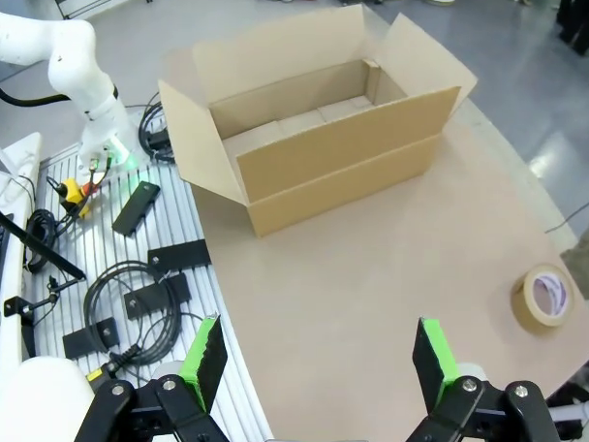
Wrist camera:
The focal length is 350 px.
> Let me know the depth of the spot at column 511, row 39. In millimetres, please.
2421 mm
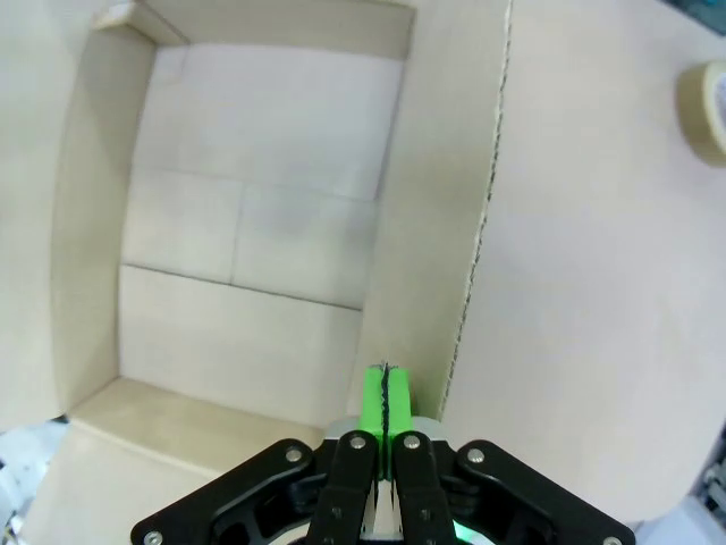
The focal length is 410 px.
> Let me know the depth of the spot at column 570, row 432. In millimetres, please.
363 mm
